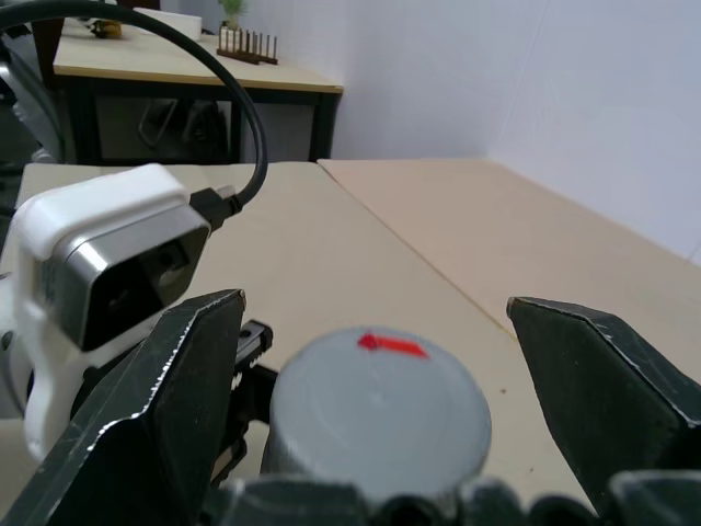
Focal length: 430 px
[request] Which is at a greater distance from the camera, the lid @ (378, 400) or pixel (96, 207)?
[reply] pixel (96, 207)
[request] what is distance of pixel (365, 364) to the camera
[mm] A rough figure will do.
[reply] approx. 92 millimeters
[request] Need depth of pixel (365, 434) from the camera. [mm] A rough figure will do.
[reply] approx. 78 millimeters
[request] Which lies at the greater depth: pixel (56, 207) or pixel (381, 454)?
[reply] pixel (56, 207)
[request] Could you estimate how far pixel (597, 359) is from the camera in mm? A rough figure will do.
[reply] approx. 71 millimeters
[request] What's the camera depth reading for pixel (163, 382) in mm? A rough figure will do.
[reply] approx. 62 millimeters
[request] How far do you reckon the lid @ (378, 400) is from pixel (163, 382) in mm? A rough figure will do.
[reply] approx. 41 millimeters
[request] Quick check: how far is pixel (381, 454) from pixel (56, 207) in mm? A rough figure will do.
[reply] approx. 99 millimeters
